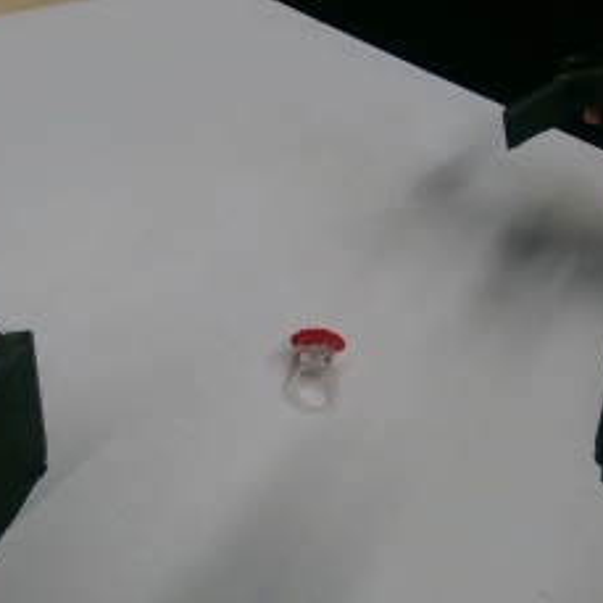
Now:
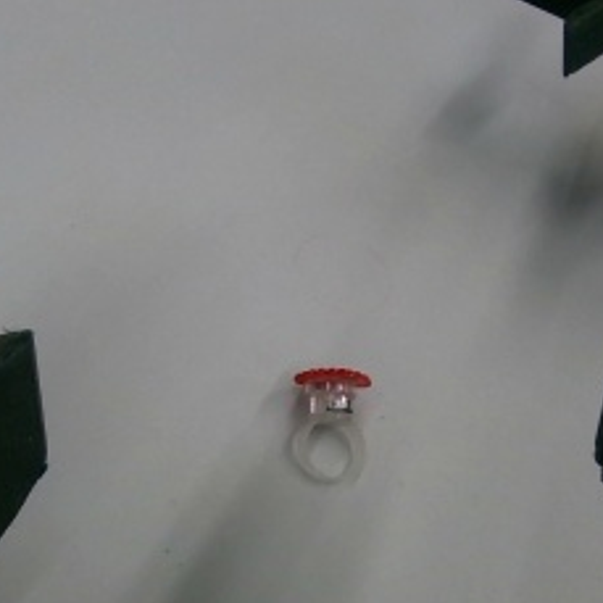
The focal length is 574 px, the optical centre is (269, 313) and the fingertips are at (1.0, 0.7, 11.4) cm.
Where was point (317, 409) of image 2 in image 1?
[305, 358]
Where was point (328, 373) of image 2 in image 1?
[314, 333]
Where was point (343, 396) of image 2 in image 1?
[325, 350]
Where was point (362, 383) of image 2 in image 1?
[339, 345]
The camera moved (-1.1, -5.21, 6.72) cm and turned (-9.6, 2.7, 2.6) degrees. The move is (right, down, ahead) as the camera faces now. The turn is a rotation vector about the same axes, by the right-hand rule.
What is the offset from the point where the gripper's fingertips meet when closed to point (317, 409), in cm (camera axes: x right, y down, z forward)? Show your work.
Same point in image 1: (305, 358)
Lens distortion: small
Corrected for the turn = (305, 358) rotated by (9.6, -2.7, -2.6) degrees = (278, 261)
Disparity in y = 261 − 409 = -148 px
Pixels from centre = 261 − 313 = -52 px
Depth = (focal length × move down − pixels from centre × move ahead) ÷ disparity = (574 × (-5.21) − (-52) × 6.72) ÷ (-148) = (-2990.54 − (-349.44)) ÷ (-148) = -2641.1 ÷ (-148) = 17.8 cm
Right of the camera = (x − centre x) × depth ÷ focal length = (317 − 269) × 17.8 ÷ 574 = 1.5 cm
Down from the camera = (y − centre y) × depth ÷ focal length = (409 − 313) × 17.8 ÷ 574 = 3.0 cm
Offset = (right, down, depth) − fingertips = (1.5, 3.0, 17.8) − (1.0, 0.7, 11.4) = (0.5, 2.3, 6.4) cm
Is that point where the fingertips would close? no
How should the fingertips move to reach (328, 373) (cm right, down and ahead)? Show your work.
Same point in image 1: (314, 333)
Lens distortion: small
Corrected for the turn = (314, 333) rotated by (9.6, -2.7, -2.6) degrees = (286, 235)
Disparity in y = 235 − 373 = -138 px
Pixels from centre = 235 − 313 = -78 px
Depth = (focal length × move down − pixels from centre × move ahead) ÷ disparity = (574 × (-5.21) − (-78) × 6.72) ÷ (-138) = (-2990.54 − (-524.16)) ÷ (-138) = -2466.38 ÷ (-138) = 17.9 cm
Right of the camera = (x − centre x) × depth ÷ focal length = (328 − 269) × 17.9 ÷ 574 = 1.8 cm
Down from the camera = (y − centre y) × depth ÷ focal length = (373 − 313) × 17.9 ÷ 574 = 1.9 cm
Offset = (right, down, depth) − fingertips = (1.8, 1.9, 17.9) − (1.0, 0.7, 11.4) = (0.8, 1.2, 6.5) cm
Is that point where the fingertips would close? no
